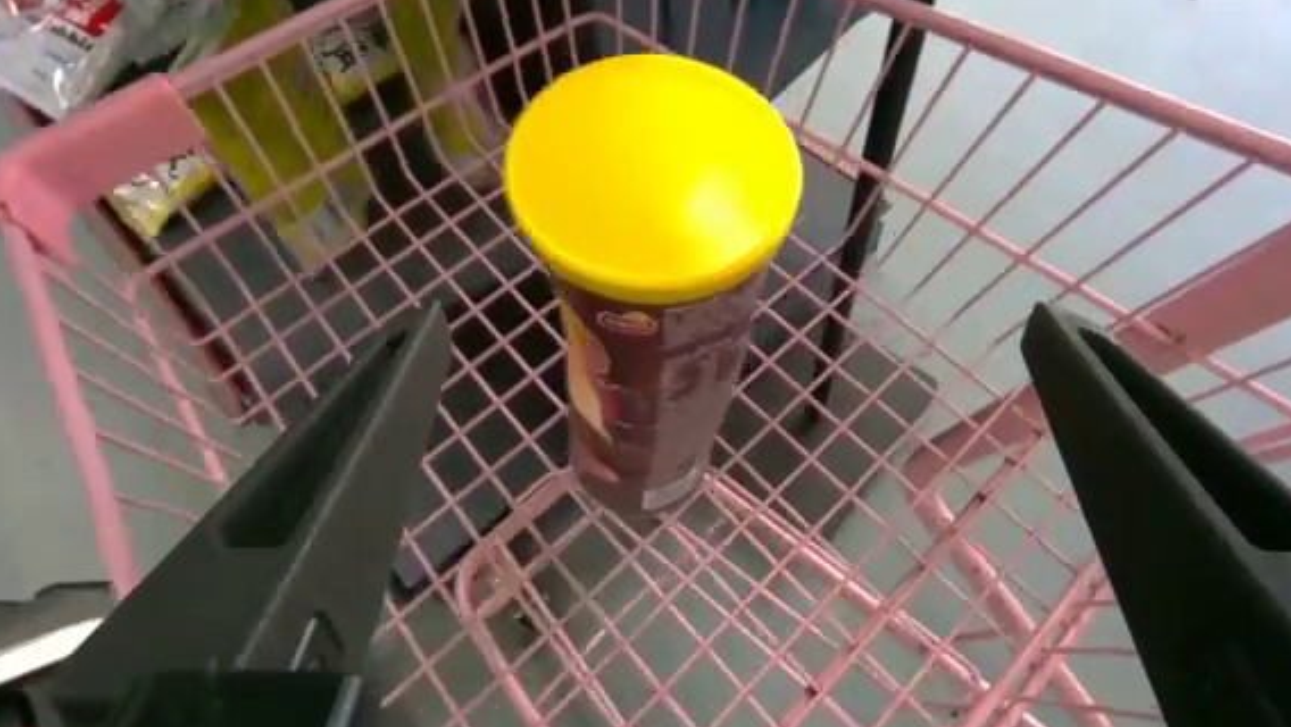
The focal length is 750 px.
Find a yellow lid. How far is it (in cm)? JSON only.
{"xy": [655, 173], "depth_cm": 18.8}
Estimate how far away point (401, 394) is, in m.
0.108
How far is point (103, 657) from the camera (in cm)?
6.7
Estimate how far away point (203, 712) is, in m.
0.062
